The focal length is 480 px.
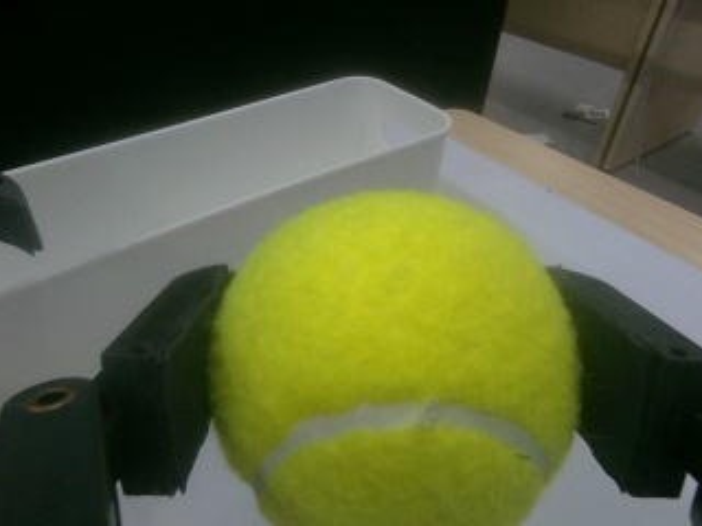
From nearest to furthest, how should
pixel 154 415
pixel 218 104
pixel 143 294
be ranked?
1. pixel 154 415
2. pixel 143 294
3. pixel 218 104

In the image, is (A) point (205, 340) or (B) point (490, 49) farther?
(B) point (490, 49)

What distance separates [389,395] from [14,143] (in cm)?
126.2

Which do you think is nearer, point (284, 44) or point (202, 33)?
point (202, 33)

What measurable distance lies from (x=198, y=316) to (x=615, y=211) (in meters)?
0.417

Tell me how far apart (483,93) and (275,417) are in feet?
4.695

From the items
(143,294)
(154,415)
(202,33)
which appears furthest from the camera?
(202,33)

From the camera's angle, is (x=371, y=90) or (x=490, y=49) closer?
(x=371, y=90)

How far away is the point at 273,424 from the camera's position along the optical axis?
72 mm

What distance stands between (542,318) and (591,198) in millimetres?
395

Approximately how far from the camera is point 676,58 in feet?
4.464

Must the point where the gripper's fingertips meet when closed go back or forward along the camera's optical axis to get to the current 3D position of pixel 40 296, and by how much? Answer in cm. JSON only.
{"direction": "forward", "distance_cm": 7.1}

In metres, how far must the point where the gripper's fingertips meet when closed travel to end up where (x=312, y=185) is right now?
0.134

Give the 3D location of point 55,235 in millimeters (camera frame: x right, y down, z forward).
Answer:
(-164, -15, 260)

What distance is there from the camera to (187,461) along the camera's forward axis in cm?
7.2

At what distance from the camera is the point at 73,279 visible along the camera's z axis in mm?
188

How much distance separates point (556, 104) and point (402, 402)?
7.552 ft

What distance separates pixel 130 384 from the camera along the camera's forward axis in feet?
0.211

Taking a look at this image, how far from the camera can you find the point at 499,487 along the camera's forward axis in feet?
0.233

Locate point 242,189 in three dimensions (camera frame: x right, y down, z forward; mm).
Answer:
(-72, -49, 317)

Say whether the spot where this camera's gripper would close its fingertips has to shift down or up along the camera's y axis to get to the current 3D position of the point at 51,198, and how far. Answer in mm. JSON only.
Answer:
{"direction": "up", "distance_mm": 41}

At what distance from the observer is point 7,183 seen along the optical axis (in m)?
0.133

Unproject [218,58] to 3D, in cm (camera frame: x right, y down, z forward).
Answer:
(-33.0, -51.0, 117.4)

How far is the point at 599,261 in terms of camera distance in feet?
1.070

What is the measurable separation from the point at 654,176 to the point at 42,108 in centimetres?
181.8

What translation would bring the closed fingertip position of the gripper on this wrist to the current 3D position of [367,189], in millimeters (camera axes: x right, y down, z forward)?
(2, -46, 148)

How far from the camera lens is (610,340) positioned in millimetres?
78
